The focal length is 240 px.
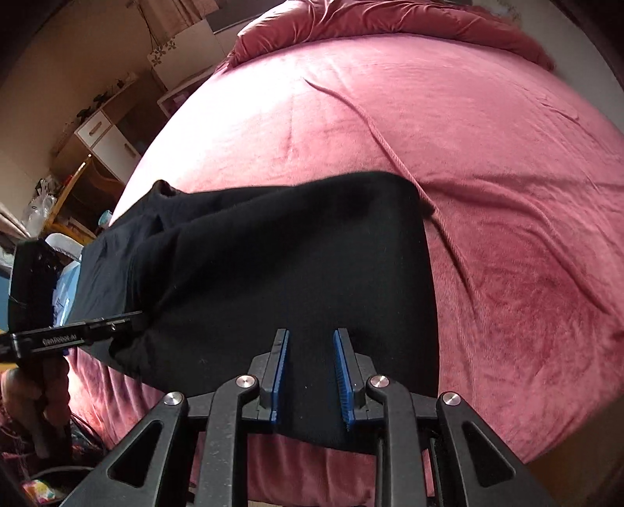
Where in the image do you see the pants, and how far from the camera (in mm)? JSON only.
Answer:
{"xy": [272, 254], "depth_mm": 169}

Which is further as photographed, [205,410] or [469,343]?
[469,343]

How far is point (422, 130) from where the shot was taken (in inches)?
8.52

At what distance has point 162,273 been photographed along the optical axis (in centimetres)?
19.2

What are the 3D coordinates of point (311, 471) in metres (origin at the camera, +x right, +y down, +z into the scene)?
(0.003, 0.146, 0.133)

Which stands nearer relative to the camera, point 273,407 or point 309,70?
point 273,407

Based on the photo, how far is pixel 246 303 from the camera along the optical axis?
0.166 metres

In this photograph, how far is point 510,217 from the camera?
0.160 metres

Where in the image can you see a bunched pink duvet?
[390, 19]

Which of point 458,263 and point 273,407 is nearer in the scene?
point 273,407

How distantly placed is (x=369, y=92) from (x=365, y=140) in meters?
0.138

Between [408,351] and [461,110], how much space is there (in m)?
0.327

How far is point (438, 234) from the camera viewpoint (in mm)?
177

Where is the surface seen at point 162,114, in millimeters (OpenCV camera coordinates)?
(-1138, -1251, 1323)

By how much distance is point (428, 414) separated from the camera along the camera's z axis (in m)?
0.063

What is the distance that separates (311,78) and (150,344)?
0.500 meters

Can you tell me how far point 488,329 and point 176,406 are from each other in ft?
0.628

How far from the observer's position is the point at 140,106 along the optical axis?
3.993 ft

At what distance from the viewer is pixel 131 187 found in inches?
15.58
